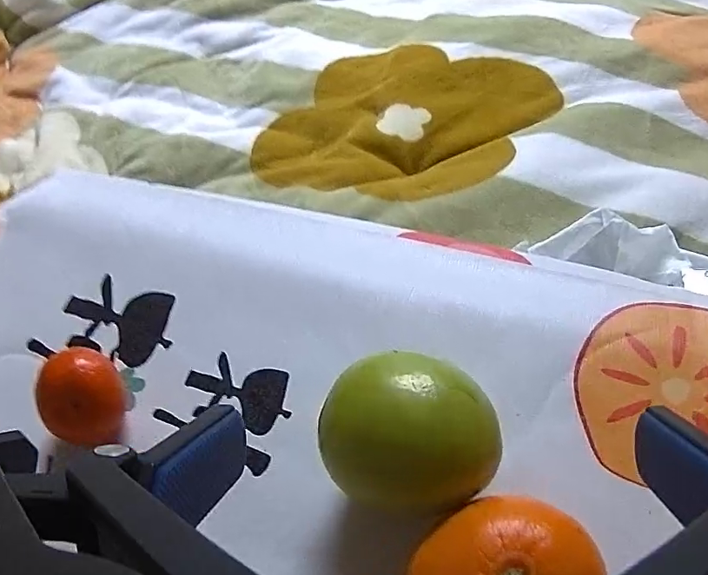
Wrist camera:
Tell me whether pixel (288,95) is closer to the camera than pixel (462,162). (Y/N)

N.

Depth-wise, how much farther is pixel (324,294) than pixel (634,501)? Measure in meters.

0.071

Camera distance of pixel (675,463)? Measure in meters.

0.105

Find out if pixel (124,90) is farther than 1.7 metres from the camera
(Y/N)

N.

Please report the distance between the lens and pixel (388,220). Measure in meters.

0.520

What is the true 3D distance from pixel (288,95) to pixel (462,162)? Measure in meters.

0.224

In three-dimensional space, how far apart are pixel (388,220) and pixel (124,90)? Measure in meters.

0.418

